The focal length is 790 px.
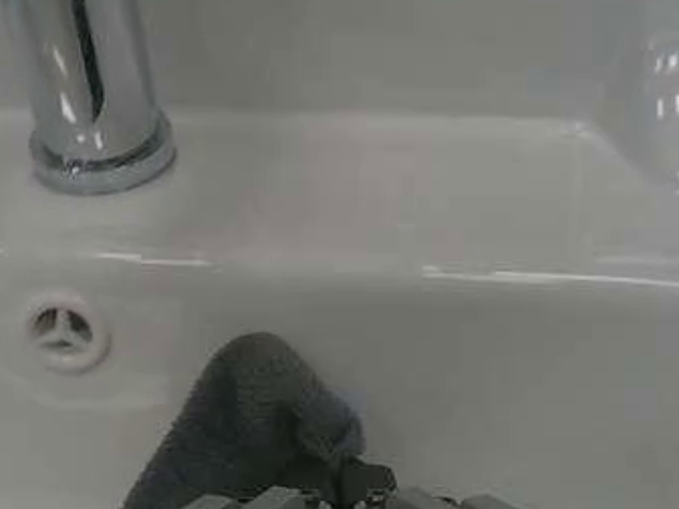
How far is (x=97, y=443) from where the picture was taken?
27.0 cm

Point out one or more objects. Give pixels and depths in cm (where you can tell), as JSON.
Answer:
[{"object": "dark grey towel", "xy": [236, 429]}, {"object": "chrome tap", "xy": [73, 11], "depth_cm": 25.0}]

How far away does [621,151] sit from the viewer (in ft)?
0.931

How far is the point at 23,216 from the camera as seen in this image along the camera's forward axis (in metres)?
0.254

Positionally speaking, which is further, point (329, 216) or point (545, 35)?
point (545, 35)

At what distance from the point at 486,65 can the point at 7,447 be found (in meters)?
0.228

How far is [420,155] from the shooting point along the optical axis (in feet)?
0.926

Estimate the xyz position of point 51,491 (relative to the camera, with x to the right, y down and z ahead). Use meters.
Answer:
(-0.107, 0.089, 0.282)

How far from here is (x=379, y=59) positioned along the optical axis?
0.306 meters

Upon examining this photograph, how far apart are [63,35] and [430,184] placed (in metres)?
0.131

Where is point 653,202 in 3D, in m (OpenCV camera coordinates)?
(0.102, -0.017, 0.263)

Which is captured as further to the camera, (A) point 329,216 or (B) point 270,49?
(B) point 270,49

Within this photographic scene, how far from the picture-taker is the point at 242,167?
275 millimetres

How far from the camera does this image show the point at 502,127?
29.8 cm

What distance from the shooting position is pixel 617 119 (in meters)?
0.293

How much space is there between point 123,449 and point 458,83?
0.185m

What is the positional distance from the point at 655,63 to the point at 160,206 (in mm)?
183
